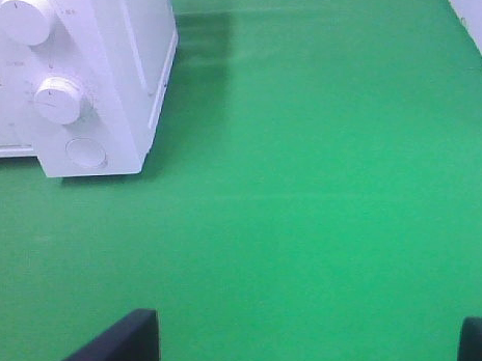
Prompt: In a left-to-right scan of the image, is the knob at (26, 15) met before or after the midpoint?
Response: before

Prompt: Where would you grab the round button at (86, 153), its left or right side, to pull it out toward the nearest side edge of the image?
Response: left

Prompt: To centre the knob, which direction would be productive to pan, right or left?
Response: left

